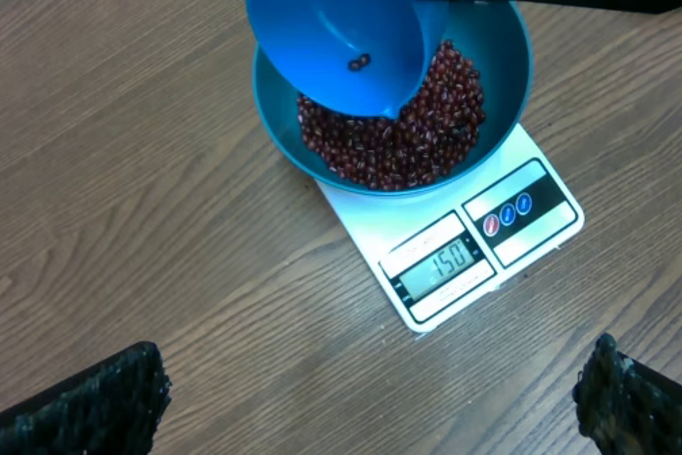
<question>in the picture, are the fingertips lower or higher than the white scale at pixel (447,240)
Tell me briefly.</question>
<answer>In the picture, the fingertips appear lower than the white scale at pixel (447,240).</answer>
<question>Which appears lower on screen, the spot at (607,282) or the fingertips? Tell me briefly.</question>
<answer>In the picture, the fingertips appear lower than the spot at (607,282).</answer>
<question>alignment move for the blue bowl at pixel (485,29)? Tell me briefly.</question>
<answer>About 7.1 centimetres to the right and 5.3 centimetres up.</answer>
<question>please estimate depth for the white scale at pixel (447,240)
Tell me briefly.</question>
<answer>The camera is 31.9 centimetres from the white scale.</answer>
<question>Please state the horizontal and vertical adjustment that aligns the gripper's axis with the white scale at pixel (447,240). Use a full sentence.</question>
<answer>It's 4.8 centimetres to the right and 8.6 centimetres down in the gripper's frame.</answer>
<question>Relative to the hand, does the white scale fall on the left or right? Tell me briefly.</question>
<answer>I'd say right.</answer>
